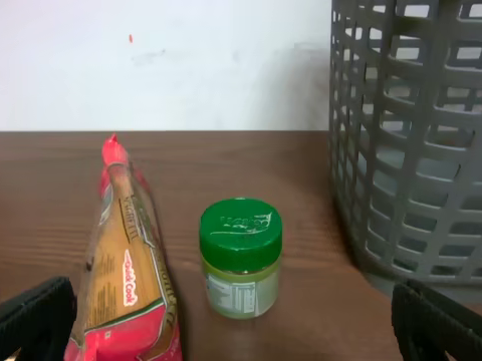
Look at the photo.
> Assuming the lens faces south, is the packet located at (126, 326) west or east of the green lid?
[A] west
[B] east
B
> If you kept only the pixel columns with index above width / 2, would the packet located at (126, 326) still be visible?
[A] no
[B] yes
A
